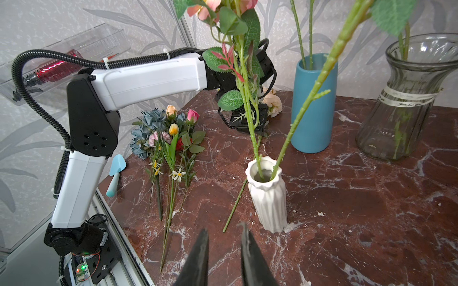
<question>how far in front of the tool tip is the stem at [350, 23], along the approach</question>
<answer>0.056 meters</answer>
<question>Is the tool tip left of the white vase at [268, 193]? Reply YES or NO.</question>
<answer>YES</answer>
<question>Is the stem at [350, 23] sitting left or right of the fingertips?</question>
<answer>Right</answer>
<question>How far is it, along the gripper's heading, from the fingertips to the white vase at [268, 193]?</question>
<answer>0.119 meters</answer>
<question>Which direction, up or down in its own view, must the hand go to point right at the stem at [350, 23]?</question>
<answer>Up</answer>
